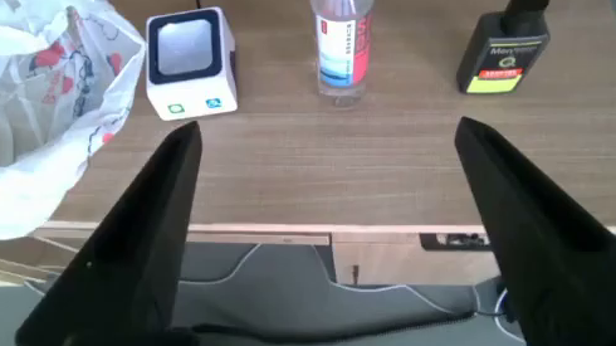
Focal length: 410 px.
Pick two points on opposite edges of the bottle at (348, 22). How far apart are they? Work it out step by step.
Actual size: about 5.0 cm
Endpoints: (316, 22), (370, 22)
Size in the image = 370 - 316 = 54 px
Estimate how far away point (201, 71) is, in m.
0.454
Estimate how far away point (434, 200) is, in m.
0.437
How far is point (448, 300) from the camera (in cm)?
107.9
